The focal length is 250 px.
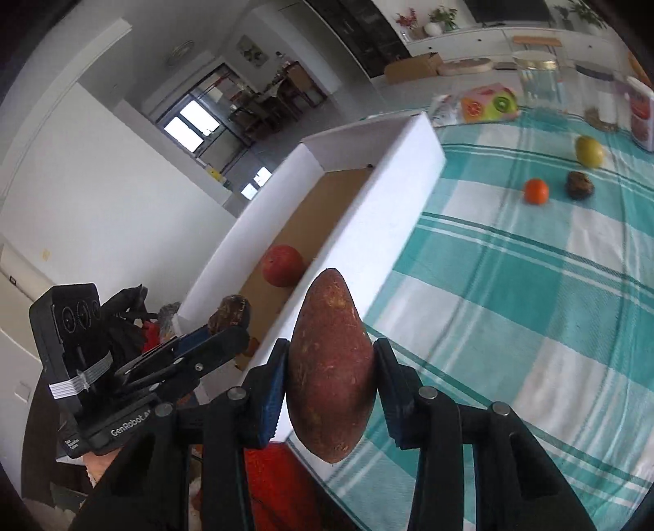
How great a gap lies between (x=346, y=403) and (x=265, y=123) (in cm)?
495.4

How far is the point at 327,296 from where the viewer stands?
0.11 metres

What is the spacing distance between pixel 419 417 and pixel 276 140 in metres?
4.17

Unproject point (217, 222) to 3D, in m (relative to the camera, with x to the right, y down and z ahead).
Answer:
(-0.954, -0.493, 1.924)

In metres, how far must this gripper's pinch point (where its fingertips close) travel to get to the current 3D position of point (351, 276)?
0.14

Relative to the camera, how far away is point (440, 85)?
1.60 meters

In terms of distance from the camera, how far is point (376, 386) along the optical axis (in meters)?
0.10

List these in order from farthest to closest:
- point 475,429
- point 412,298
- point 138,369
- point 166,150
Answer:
1. point 166,150
2. point 412,298
3. point 138,369
4. point 475,429

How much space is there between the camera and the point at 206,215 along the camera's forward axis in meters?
1.84

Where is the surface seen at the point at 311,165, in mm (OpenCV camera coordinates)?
(-44, -261, 523)

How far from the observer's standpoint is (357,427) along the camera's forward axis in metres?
0.09

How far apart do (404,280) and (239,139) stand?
557.9cm

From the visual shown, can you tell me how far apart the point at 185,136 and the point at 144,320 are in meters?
4.84

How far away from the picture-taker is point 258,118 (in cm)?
385.1

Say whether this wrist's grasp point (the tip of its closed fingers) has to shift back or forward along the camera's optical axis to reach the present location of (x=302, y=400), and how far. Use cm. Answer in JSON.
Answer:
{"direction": "back", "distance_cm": 4.2}

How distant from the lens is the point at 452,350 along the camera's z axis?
0.22 metres

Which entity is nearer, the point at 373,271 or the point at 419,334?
the point at 419,334

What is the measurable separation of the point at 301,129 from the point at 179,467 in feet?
12.18

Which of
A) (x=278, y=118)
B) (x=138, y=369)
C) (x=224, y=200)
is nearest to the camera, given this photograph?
(x=138, y=369)

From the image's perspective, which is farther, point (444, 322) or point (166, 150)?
point (166, 150)

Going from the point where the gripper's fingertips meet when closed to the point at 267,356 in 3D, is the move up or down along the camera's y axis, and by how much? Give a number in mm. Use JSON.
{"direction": "down", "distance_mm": 32}

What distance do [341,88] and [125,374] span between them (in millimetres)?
4617

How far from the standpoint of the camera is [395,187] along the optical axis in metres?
0.28

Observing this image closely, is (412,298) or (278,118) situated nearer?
(412,298)

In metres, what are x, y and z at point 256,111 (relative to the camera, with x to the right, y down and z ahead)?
(-1.295, -2.976, 3.543)

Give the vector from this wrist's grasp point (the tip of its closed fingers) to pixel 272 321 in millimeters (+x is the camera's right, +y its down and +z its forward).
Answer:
(-94, 27, 258)

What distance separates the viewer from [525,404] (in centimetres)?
14.7
